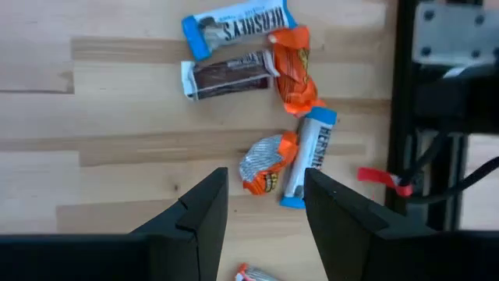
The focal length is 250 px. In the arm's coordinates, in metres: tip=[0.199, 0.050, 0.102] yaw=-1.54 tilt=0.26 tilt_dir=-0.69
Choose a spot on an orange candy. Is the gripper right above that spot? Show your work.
Orange candy: at (263, 165)
Where the gripper would land: (237, 138)
Error right in the image ≈ 0.018 m
Error up in the image ≈ -0.020 m
Image right, in the arm's axes = (cos(yaw), sin(yaw)) = (cos(-1.54), sin(-1.54)) = (0.031, -1.000)
Image up, in the arm's axes = (-sin(yaw), cos(yaw)) = (1.000, 0.031)
Move = error right * image right + error up * image up = 0.018 * (0.031, -1.000) + (-0.020) * (1.000, 0.031) = (-0.019, -0.019) m
Goal = tip + move = (0.199, 0.050) + (-0.019, -0.019) = (0.180, 0.031) m
Length of the move = sqrt((-0.019)^2 + (-0.019)^2) = 0.027 m
Lined up (within 0.02 m)? 0.027 >= 0.02, so no
